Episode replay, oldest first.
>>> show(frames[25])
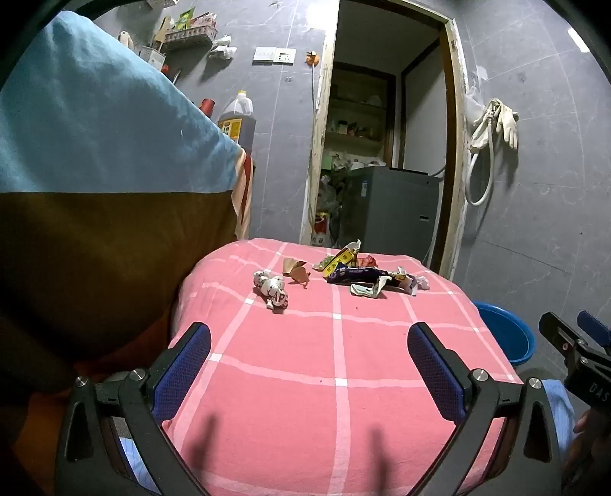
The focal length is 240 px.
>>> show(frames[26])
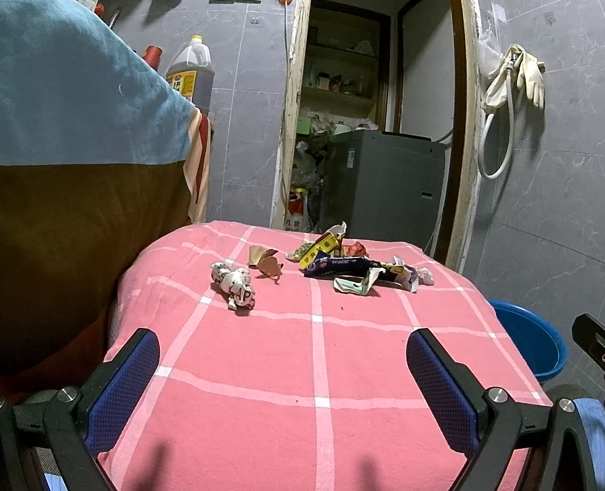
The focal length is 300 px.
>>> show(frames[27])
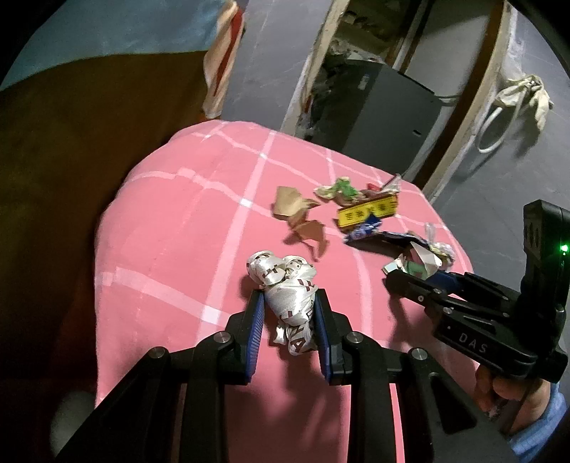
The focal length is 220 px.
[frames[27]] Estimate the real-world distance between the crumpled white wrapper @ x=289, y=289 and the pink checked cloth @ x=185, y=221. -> 9.0 cm
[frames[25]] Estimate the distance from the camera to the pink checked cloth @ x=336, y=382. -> 16.9 cm
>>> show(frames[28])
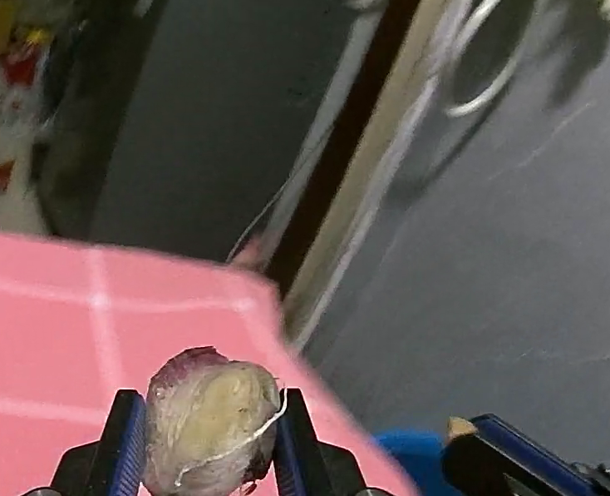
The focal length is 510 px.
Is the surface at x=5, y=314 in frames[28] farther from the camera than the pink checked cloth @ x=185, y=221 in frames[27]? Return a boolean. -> true
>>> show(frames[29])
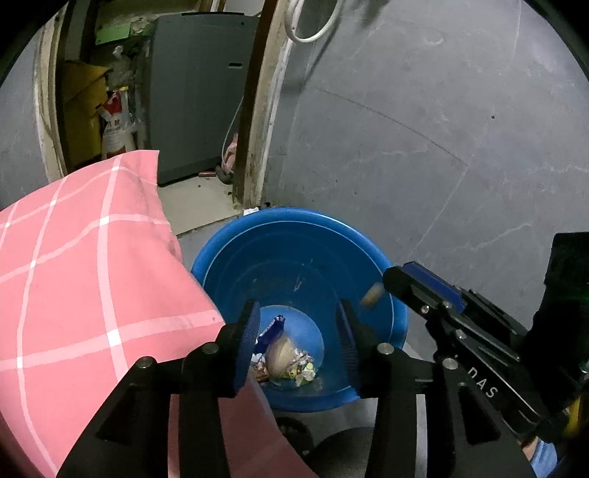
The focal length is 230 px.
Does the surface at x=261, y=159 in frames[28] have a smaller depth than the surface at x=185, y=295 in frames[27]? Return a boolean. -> false
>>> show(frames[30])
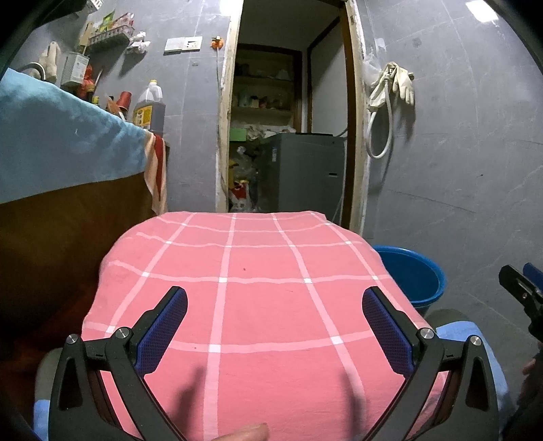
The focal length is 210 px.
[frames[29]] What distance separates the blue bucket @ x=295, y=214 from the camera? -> 33.0 cm
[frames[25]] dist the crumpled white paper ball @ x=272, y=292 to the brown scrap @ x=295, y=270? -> 8.0 cm
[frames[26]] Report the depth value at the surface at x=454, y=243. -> 106.3 cm
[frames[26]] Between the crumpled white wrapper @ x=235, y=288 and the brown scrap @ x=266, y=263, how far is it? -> 7.9 cm
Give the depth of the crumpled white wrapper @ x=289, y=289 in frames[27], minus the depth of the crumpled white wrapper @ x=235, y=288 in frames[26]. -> -15.5 cm
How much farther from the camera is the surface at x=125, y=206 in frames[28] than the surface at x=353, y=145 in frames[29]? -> 48.2 cm
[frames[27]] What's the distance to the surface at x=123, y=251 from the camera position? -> 11.0 cm
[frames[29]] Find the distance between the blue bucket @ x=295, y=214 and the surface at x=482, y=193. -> 43.5 cm
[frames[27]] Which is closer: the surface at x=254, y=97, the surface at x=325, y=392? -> the surface at x=325, y=392
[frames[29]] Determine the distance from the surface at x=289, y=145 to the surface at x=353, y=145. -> 30.6 cm
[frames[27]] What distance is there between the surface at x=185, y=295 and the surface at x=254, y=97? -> 64.5 cm
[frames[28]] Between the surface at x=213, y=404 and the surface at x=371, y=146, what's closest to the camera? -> the surface at x=213, y=404
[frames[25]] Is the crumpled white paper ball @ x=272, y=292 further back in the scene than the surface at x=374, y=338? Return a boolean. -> true
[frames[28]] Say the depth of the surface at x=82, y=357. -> 26.1 cm
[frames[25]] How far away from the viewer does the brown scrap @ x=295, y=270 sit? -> 34.3 cm
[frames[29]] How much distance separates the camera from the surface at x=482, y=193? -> 37.2 cm
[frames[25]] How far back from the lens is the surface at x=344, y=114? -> 193.5 cm
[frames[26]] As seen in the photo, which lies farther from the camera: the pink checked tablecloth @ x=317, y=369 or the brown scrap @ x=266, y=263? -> the brown scrap
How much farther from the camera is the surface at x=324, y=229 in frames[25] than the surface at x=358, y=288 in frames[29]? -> 149.4 cm
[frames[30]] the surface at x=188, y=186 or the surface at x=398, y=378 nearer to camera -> the surface at x=398, y=378
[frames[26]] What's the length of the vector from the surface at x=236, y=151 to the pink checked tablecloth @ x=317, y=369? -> 76.5 cm
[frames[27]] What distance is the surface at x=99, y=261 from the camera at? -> 11.4 cm
